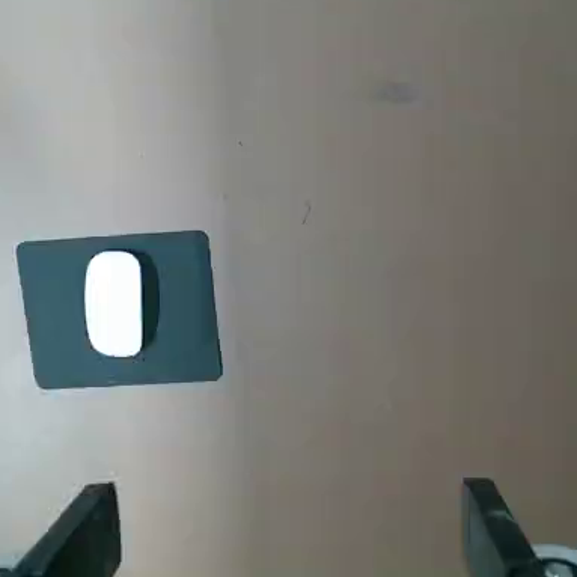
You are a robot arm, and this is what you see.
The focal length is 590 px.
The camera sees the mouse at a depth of 604 millimeters.
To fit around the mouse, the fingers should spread 61 millimeters.
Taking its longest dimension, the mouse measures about 112 millimeters.
